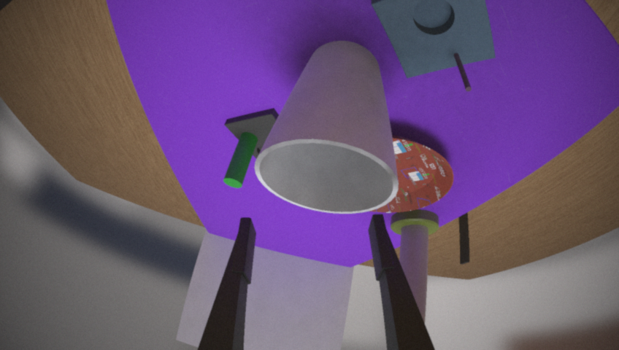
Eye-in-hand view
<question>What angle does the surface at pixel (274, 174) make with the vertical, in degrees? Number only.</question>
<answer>7</answer>
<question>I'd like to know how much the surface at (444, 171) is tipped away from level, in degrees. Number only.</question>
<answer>45</answer>
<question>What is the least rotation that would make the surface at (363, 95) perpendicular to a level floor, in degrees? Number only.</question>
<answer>7</answer>
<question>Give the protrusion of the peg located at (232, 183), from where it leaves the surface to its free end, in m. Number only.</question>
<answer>0.063</answer>
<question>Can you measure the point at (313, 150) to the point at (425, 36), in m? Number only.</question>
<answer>0.122</answer>
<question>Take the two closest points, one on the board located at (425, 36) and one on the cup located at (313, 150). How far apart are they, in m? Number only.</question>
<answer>0.018</answer>
